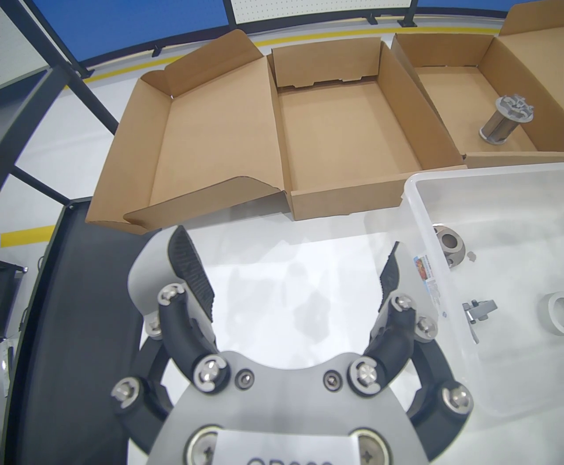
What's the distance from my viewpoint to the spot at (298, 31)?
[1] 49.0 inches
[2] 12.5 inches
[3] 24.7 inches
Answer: [1] 49.0 inches
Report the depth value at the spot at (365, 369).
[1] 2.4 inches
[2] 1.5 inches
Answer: [1] 2.4 inches
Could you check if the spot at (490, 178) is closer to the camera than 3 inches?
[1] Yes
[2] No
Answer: [2] No
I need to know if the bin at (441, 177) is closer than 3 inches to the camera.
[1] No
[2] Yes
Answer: [1] No
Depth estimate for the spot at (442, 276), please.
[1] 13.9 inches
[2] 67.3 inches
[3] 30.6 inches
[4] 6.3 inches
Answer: [4] 6.3 inches
